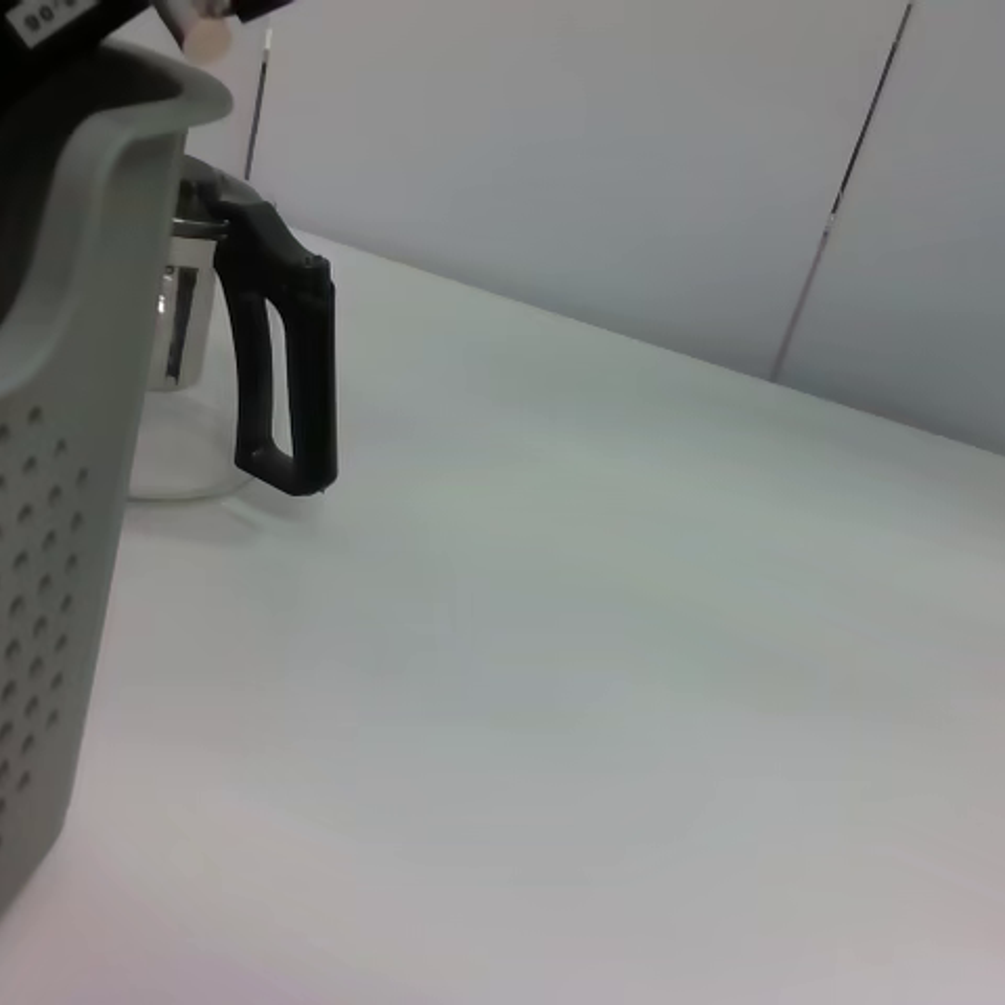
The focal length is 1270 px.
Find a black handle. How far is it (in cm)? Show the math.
Location: (264, 266)
Edge pixels: (267, 203), (296, 495)
Size in the image = √((296 - 267)² + (495 - 203)²) = 293 px
Real size ≈ 10.9 cm
Distance from the camera = focal length · real size / size in the image = 1270 · 10.9 / 293 = 47.2 cm
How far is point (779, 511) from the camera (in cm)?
64.5
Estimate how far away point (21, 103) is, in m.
0.28
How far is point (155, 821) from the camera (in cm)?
34.8
